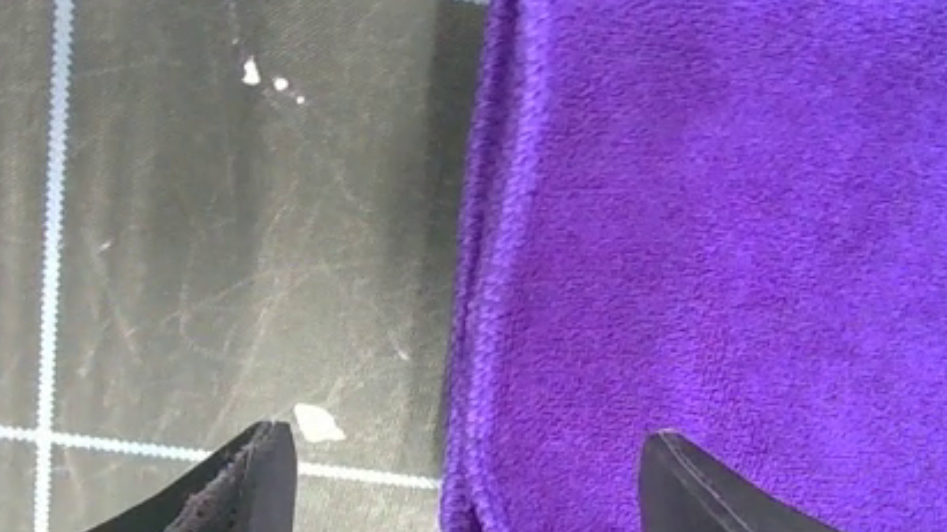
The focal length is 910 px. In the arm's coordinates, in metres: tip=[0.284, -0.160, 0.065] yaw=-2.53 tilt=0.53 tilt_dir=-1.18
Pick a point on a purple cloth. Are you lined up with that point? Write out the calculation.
Purple cloth: pixel (860, 224)
Spot straight below the gripper: (439, 352)
Gap right in the image: about 0.087 m
Gap up in the image: about 0.028 m
Image right, in the arm's axes = (cos(yaw), sin(yaw)) = (cos(-2.53), sin(-2.53)) = (-0.819, -0.574)
Image up, in the arm's axes = (-sin(yaw), cos(yaw)) = (0.574, -0.819)
Move = gap right * image right + gap up * image up = 0.087 * (-0.819, -0.574) + 0.028 * (0.574, -0.819) = (-0.055, -0.073) m
Target = tip + move = (0.284, -0.160) + (-0.055, -0.073) = (0.229, -0.233) m
Distance to move = sqrt((-0.055)^2 + (-0.073)^2) = 0.091 m
Lined up (within 0.02 m)? 0.091 >= 0.02, so no
